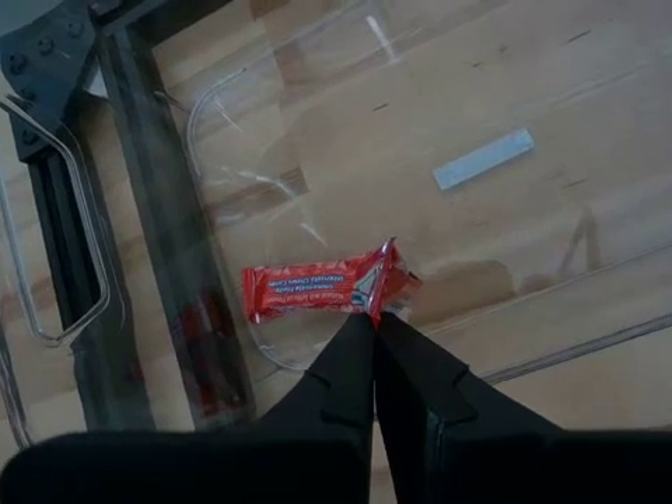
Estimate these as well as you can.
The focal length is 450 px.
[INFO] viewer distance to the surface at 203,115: 8.6 inches
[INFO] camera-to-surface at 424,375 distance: 2.9 inches
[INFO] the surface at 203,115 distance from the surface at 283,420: 7.6 inches
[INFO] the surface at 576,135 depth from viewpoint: 6.9 inches
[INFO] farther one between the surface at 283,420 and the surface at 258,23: the surface at 258,23
